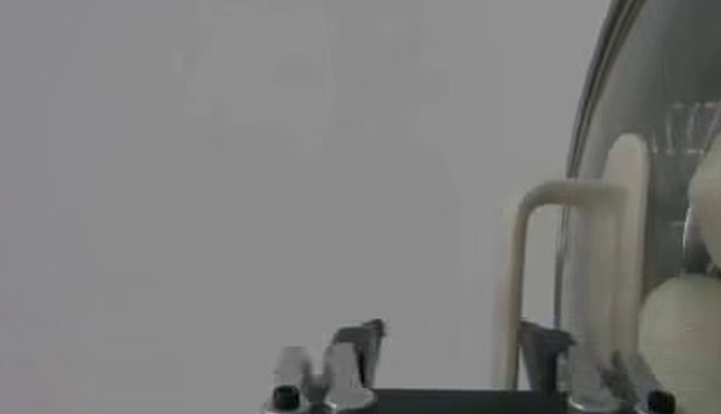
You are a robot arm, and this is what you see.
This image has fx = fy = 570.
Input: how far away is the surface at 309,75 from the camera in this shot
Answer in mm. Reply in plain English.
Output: About 578 mm from the camera.
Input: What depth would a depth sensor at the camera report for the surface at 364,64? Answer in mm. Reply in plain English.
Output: 562 mm or so.
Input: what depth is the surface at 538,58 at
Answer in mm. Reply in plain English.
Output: Roughly 538 mm from the viewpoint.
